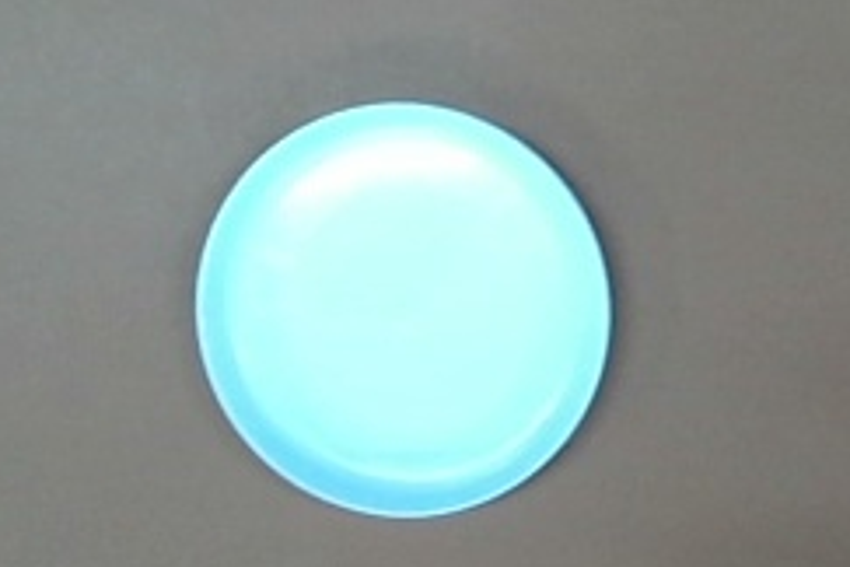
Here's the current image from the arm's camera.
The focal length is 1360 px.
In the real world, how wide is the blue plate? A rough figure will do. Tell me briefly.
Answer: Around 188 mm across.
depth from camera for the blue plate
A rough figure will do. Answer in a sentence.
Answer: The blue plate sits about 619 mm away.
